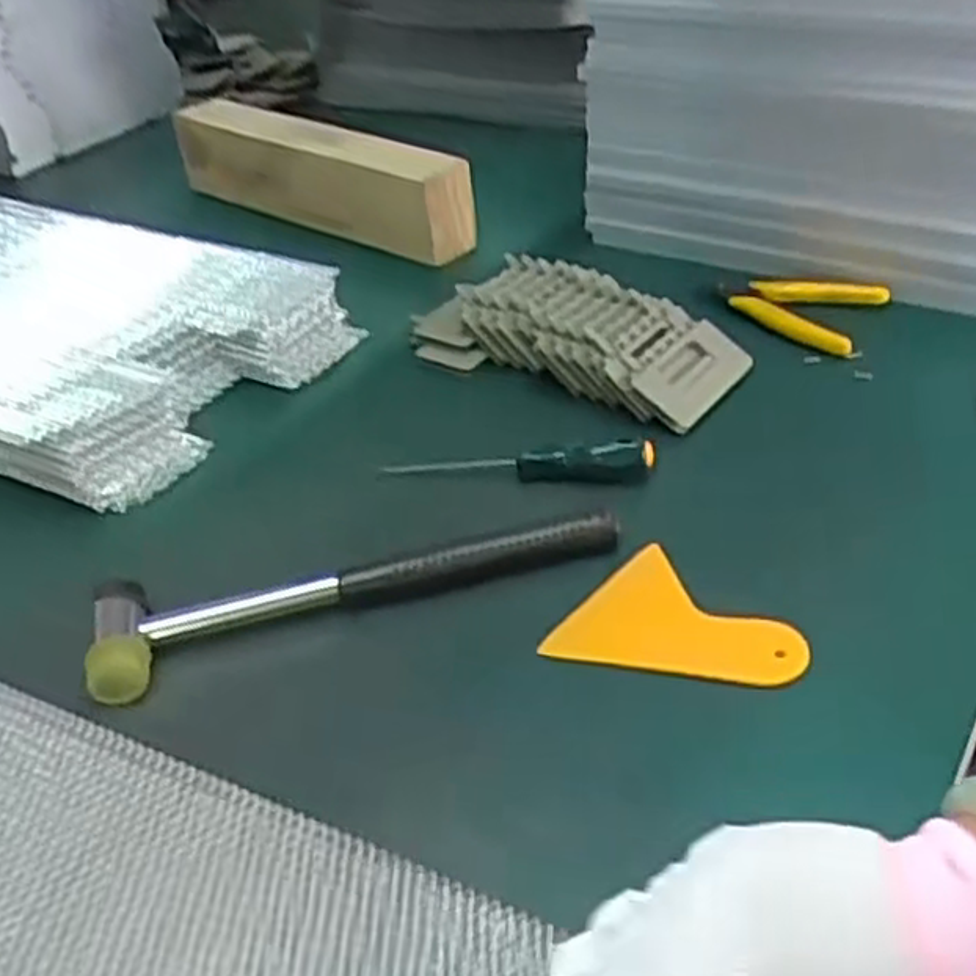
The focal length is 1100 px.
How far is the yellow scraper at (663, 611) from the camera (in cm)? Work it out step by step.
Edges: (548, 632), (808, 668)
Actual size ≈ 11.4 cm
Apparent size = sqrt((808 - 548)^2 + (668 - 632)^2) = 262 px
Depth = focal length * actual size / apparent size = 1100 * 11.4 / 262 = 47.9 cm
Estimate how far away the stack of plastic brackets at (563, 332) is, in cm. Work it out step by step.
Edges: (452, 298), (741, 382)
Actual size ≈ 18.1 cm
Apparent size = sqrt((741 - 452)^2 + (382 - 298)^2) = 301 px
Depth = focal length * actual size / apparent size = 1100 * 18.1 / 301 = 66.1 cm
